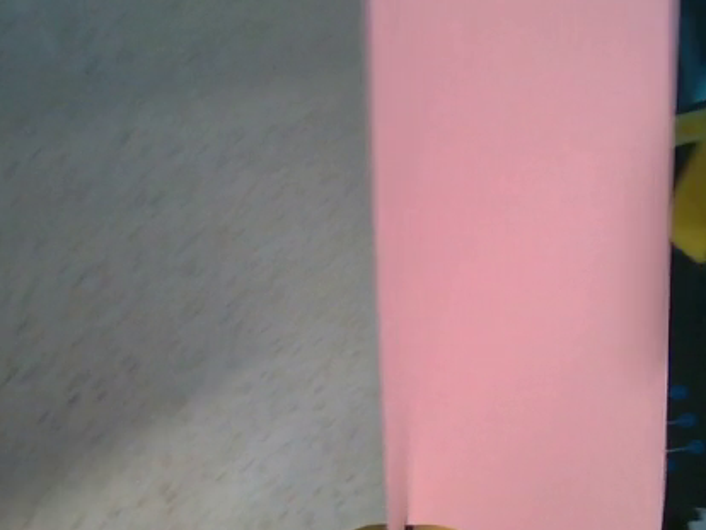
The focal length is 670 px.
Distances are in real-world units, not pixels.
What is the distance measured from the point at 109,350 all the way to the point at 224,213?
4.48 inches

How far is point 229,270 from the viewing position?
0.36 m

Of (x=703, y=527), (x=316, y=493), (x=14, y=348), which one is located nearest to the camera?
(x=14, y=348)

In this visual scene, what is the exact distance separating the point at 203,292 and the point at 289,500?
118 millimetres

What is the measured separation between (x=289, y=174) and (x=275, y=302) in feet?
0.31

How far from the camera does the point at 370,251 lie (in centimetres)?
49.7

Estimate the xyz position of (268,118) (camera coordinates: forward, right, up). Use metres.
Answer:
(0.438, -0.053, 0.093)

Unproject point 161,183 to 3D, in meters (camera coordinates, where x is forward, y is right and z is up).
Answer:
(0.343, -0.096, 0.040)

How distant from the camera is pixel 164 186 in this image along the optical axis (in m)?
0.34

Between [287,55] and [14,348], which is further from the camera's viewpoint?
[287,55]

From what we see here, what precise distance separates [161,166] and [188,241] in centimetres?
4.0

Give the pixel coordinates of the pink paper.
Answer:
[524, 249]

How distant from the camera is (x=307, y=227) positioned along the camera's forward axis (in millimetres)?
438

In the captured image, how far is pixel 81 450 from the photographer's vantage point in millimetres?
263

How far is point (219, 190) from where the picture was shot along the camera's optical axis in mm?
378

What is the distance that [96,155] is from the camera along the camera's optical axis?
0.32m

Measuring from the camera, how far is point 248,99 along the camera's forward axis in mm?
425

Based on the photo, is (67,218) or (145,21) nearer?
(67,218)
